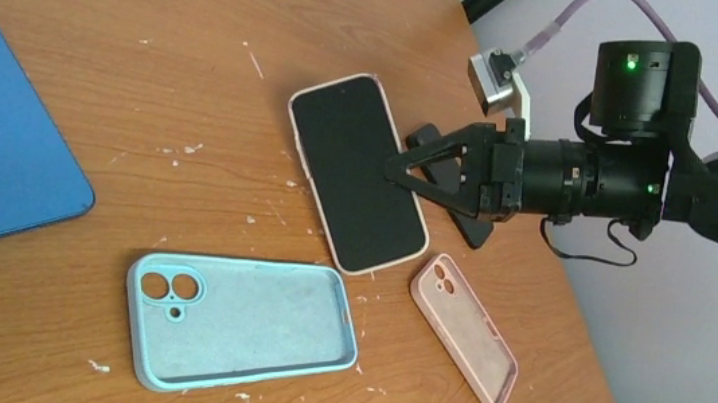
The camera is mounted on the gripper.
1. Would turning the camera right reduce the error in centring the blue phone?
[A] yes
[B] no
B
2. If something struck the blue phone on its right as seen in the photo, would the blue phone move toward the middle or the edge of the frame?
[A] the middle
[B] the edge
B
